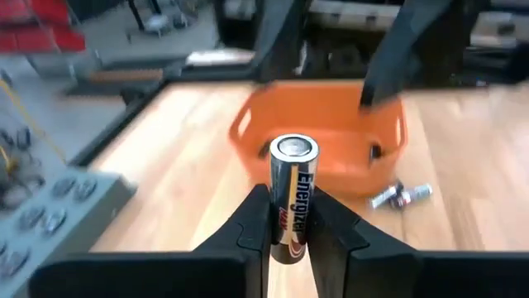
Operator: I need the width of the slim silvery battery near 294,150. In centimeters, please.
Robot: It measures about 1.2 centimeters.
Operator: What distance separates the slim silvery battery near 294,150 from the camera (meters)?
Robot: I'd say 0.078 meters.
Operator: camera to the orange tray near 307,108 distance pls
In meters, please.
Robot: Around 0.397 meters.
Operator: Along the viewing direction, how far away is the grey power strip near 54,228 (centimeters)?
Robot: It's about 30.8 centimeters away.
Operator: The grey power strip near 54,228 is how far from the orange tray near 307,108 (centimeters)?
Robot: About 35.6 centimeters.
